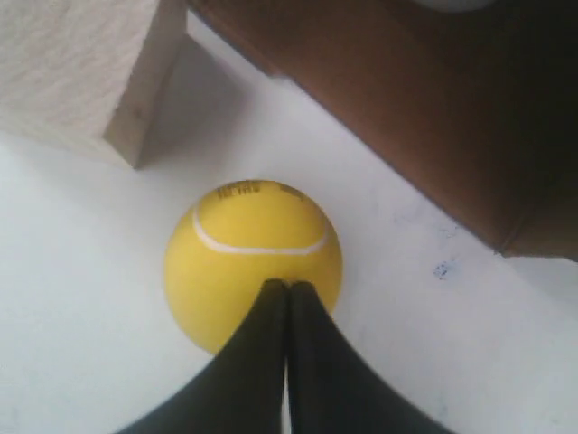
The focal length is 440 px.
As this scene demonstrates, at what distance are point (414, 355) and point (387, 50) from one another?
123 mm

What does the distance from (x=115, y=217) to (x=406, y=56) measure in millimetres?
128

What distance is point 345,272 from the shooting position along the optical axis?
0.176 metres

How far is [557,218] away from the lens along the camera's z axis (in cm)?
16.7

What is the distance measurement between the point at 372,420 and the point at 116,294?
122 millimetres

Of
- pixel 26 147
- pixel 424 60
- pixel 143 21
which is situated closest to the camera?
pixel 143 21

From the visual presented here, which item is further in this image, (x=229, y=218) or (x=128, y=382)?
(x=128, y=382)

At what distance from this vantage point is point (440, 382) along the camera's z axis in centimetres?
18.2

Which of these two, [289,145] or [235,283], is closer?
[235,283]

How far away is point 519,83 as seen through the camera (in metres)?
0.188

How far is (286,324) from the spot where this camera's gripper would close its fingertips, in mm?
26

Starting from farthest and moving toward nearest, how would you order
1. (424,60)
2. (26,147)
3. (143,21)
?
(424,60) > (26,147) > (143,21)

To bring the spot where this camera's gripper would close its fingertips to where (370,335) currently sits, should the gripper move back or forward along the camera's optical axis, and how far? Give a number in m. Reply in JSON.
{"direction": "forward", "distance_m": 0.057}

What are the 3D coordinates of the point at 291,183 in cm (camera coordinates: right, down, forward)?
(0.1, -0.6, 17.3)

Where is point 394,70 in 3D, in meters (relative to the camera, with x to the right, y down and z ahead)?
(0.042, -0.051, 0.178)

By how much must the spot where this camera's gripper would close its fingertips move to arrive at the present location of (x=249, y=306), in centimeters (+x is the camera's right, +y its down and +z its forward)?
(-1.0, -0.2, 0.0)

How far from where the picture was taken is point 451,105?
182mm

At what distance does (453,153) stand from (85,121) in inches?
5.45

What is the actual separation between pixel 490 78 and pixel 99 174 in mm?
159

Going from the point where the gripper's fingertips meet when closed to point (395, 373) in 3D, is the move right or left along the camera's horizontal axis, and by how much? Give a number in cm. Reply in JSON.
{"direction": "right", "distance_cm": 4.3}

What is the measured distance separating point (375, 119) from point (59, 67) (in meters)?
0.115

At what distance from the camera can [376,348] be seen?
0.177 m

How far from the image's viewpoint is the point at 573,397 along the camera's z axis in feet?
0.638

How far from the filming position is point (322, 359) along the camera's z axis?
8.0 centimetres

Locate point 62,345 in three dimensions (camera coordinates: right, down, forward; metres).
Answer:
(-0.078, 0.051, 0.155)

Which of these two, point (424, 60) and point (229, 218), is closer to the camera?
point (229, 218)

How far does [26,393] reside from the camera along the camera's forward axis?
0.152 metres
